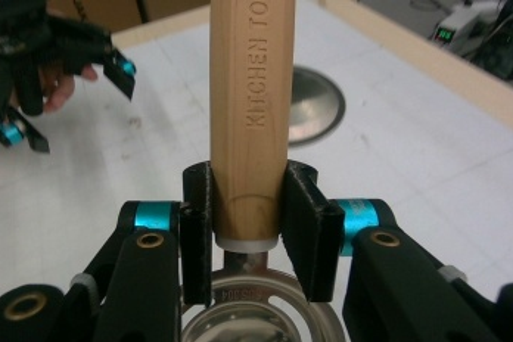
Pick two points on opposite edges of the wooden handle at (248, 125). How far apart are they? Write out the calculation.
Physical span ≈ 2.2 cm
Edge pixels: (211, 125), (286, 127)
Apparent span = sqrt((286 - 211)^2 + (127 - 125)^2) = 75 px
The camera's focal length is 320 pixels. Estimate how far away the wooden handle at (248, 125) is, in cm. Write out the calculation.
Depth = focal length * physical span / apparent span = 320 * 2.2 / 75 = 9.4 cm
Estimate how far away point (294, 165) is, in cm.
9.7
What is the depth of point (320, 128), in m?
0.335
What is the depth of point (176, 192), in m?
0.306
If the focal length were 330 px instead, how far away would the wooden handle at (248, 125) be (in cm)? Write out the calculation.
Depth = focal length * physical span / apparent span = 330 * 2.2 / 75 = 9.7 cm
